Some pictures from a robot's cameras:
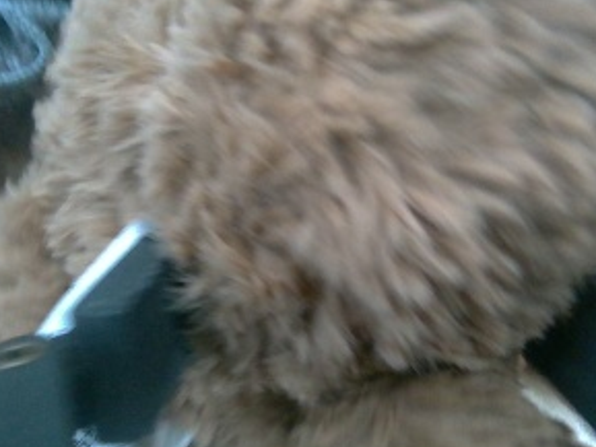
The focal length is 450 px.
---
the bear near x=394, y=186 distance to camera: 0.08 meters
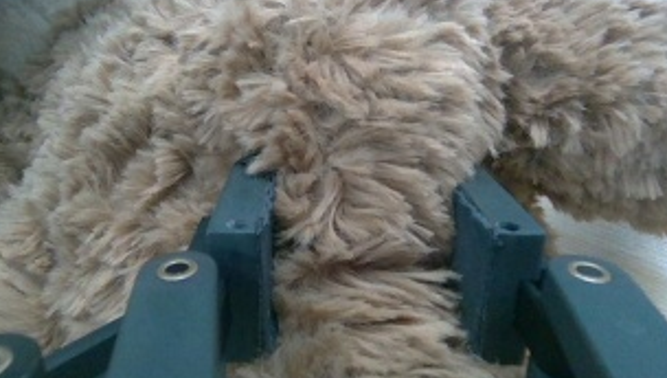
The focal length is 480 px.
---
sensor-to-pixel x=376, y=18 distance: 0.09 meters
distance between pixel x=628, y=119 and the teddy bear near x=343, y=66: 0.05 meters
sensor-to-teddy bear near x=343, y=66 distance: 0.08 meters
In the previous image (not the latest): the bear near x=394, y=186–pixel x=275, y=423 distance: 0.05 meters
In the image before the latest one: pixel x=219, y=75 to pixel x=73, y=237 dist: 0.06 meters
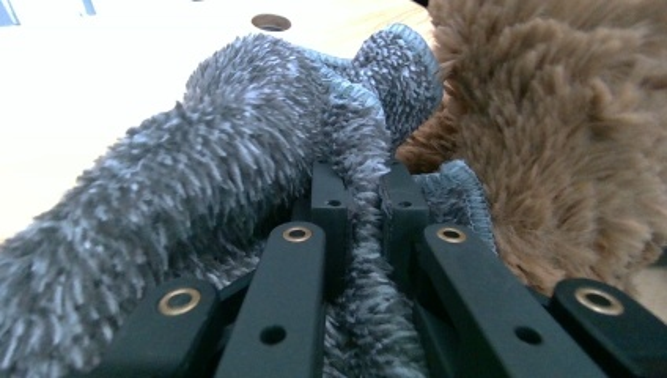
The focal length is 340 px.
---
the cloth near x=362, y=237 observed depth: 0.09 meters
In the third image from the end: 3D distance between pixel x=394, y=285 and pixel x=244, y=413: 0.04 meters
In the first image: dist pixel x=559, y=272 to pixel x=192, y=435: 0.08 meters
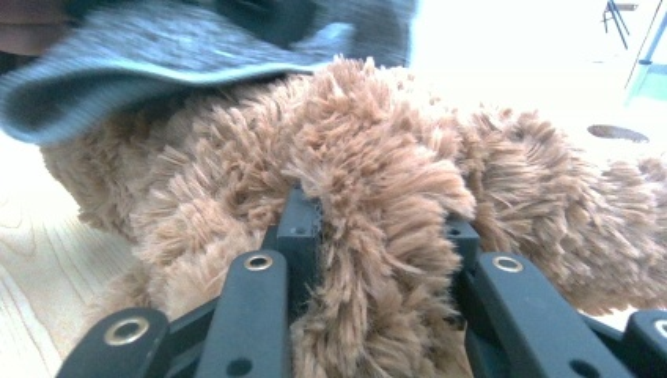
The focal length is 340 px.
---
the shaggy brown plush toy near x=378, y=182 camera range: 0.08 meters
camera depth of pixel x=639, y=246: 0.09 meters
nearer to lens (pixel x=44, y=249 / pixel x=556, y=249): pixel x=556, y=249
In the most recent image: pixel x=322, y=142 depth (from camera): 0.09 meters
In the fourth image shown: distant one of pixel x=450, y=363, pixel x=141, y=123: pixel x=141, y=123
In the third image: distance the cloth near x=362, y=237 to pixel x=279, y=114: 0.04 meters
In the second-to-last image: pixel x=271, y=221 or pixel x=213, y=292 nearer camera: pixel x=213, y=292
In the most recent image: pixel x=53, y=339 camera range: 0.16 meters
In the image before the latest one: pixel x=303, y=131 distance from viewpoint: 0.10 meters
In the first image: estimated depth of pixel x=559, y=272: 0.08 meters
